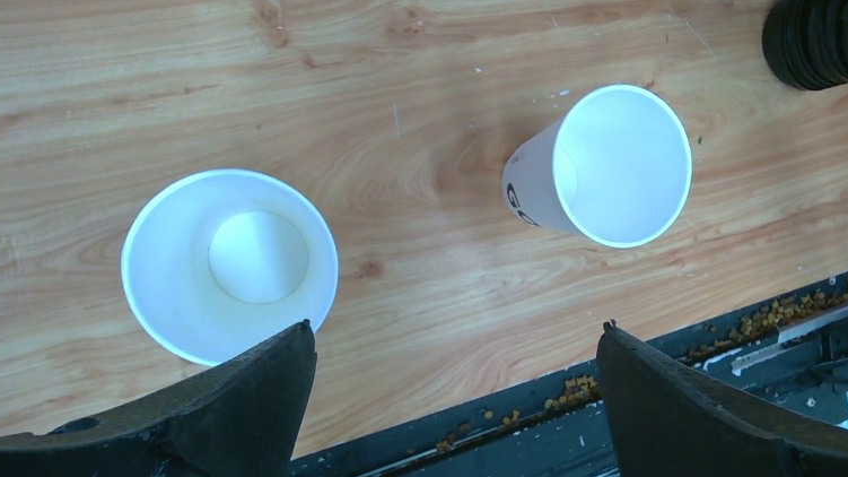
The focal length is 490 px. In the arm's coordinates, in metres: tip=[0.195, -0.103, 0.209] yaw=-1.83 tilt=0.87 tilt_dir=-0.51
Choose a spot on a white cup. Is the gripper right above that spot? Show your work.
White cup: pixel (230, 258)
Where the gripper would land: (376, 283)
Error right in the picture ≈ -0.094 m
Error up in the picture ≈ 0.018 m
Picture right, in the arm's axes = (cos(yaw), sin(yaw)) = (cos(-1.83), sin(-1.83)) = (-0.256, -0.967)
Picture up, in the arm's axes = (-sin(yaw), cos(yaw)) = (0.967, -0.256)
Move = error right · picture right + error up · picture up = -0.094 · (-0.256, -0.967) + 0.018 · (0.967, -0.256) = (0.041, 0.086) m
Goal = tip + move = (0.195, -0.103) + (0.041, 0.086) = (0.236, -0.017) m
Length of the move = √(0.041² + 0.086²) = 0.095 m
Lined up (within 0.02 m)? 0.095 ≥ 0.02, so no
